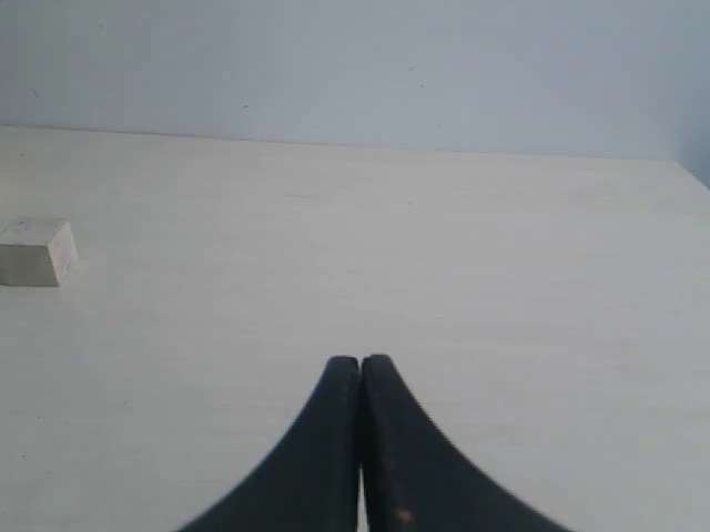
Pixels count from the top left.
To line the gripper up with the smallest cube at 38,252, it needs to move 23 centimeters to the left.
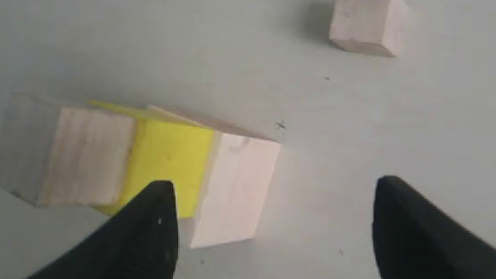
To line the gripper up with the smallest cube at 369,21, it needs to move 7 centimeters to the right.
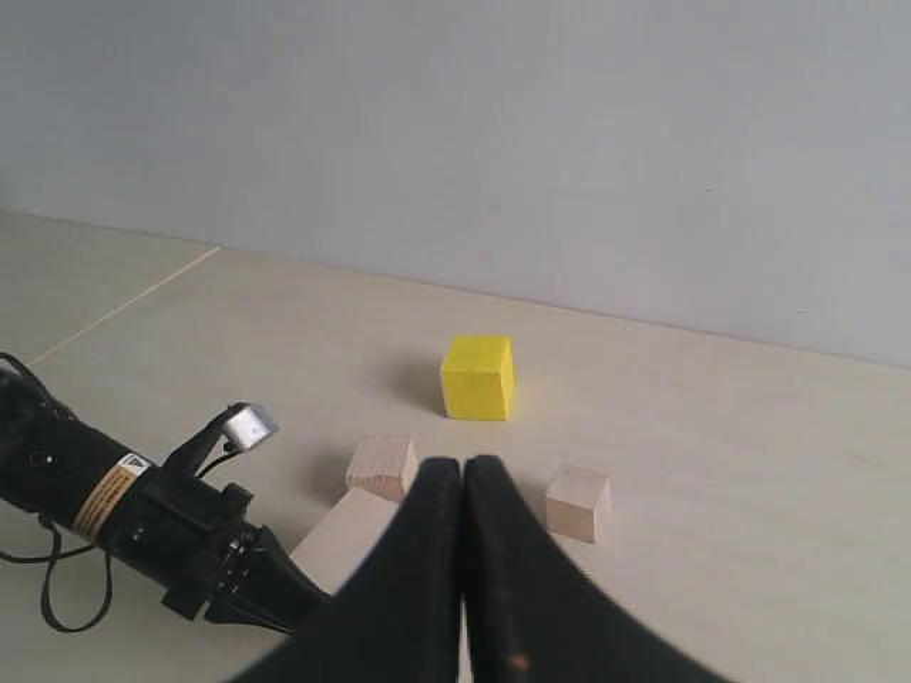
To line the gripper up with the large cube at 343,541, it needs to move 7 centimeters to the left.
